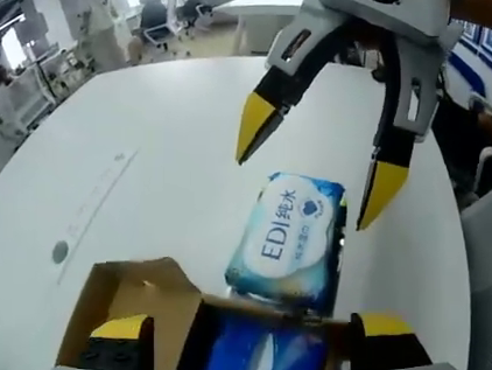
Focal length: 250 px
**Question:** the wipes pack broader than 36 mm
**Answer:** Yes.

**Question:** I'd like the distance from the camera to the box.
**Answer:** About 249 mm.

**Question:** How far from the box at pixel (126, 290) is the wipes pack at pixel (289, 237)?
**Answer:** About 191 mm.

